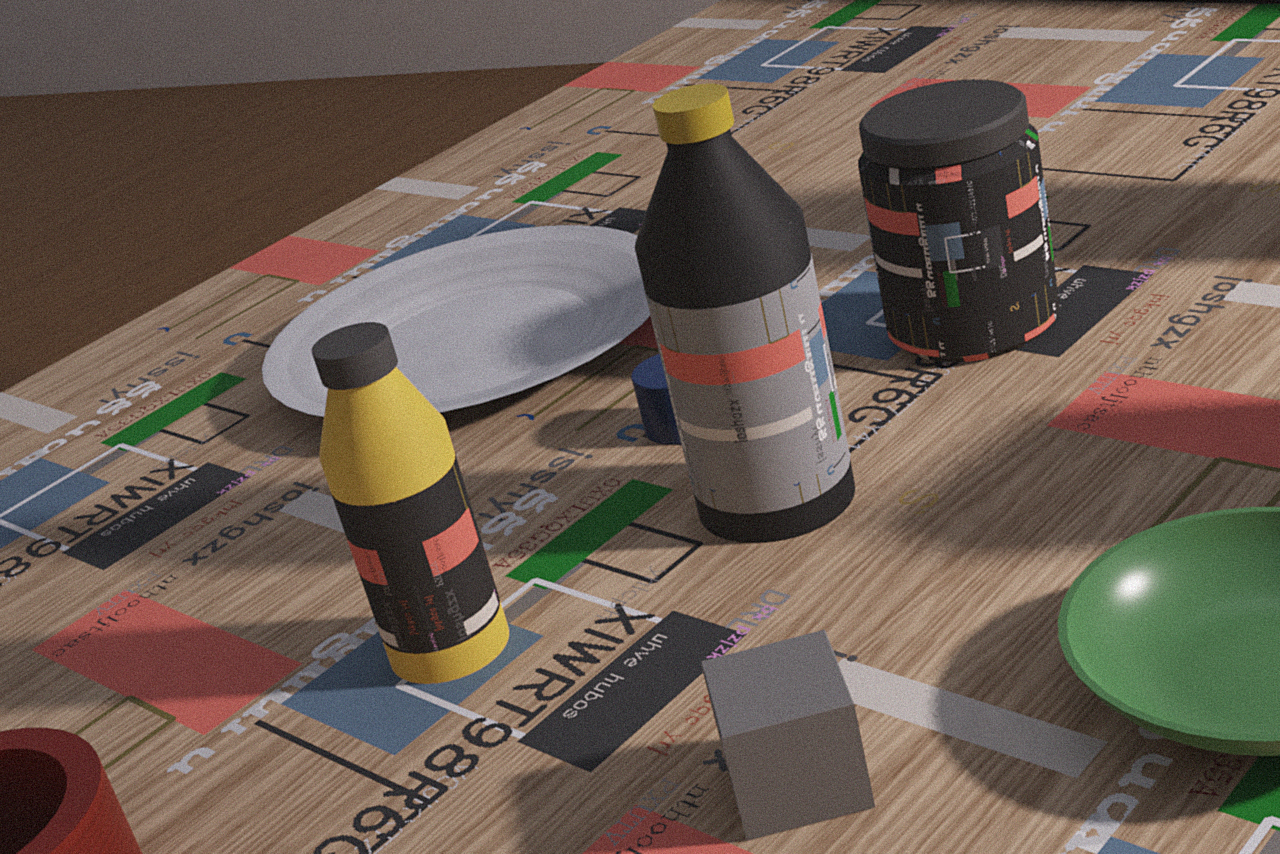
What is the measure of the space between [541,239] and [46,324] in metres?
2.182

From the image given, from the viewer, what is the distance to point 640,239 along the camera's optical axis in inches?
28.86

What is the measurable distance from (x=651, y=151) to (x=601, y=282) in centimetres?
22.9

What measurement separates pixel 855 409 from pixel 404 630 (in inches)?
9.87

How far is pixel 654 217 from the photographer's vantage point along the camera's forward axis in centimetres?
72.3

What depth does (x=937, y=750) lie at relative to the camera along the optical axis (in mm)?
627

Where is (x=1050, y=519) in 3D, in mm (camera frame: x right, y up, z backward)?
(166, -37, -736)

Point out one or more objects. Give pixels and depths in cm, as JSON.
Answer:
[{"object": "bottle", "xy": [740, 331], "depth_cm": 72.1}]

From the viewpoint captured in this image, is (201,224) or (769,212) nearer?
(769,212)

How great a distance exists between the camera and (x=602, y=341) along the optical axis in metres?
0.944

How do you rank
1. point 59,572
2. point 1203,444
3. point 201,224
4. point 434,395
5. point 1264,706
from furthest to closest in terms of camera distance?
1. point 201,224
2. point 434,395
3. point 59,572
4. point 1203,444
5. point 1264,706

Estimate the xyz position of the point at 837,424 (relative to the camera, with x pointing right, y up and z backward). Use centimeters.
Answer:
(8.3, 0.1, -76.5)

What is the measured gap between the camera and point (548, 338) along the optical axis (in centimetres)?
98.9

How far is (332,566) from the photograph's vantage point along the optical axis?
831 mm

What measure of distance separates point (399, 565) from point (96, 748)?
15.5 centimetres

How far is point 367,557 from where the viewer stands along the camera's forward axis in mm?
707

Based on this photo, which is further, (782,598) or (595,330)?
(595,330)

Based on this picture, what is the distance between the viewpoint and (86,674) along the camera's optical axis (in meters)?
0.795
